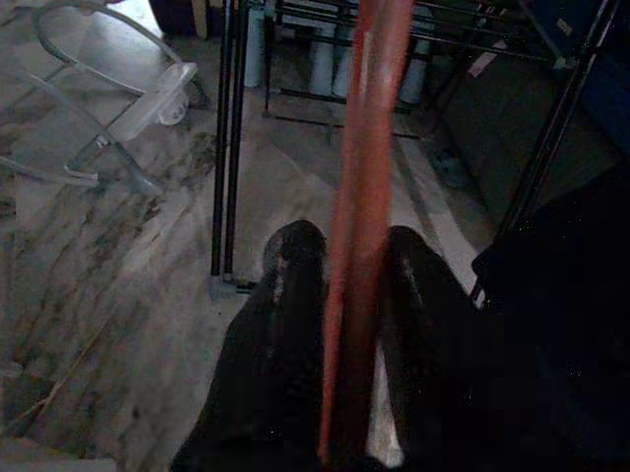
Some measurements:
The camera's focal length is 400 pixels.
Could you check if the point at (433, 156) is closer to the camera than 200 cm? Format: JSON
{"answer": true}
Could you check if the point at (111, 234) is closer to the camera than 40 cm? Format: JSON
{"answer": false}
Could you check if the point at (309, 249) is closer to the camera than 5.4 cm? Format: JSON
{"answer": false}
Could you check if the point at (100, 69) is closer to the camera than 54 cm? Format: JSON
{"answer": false}
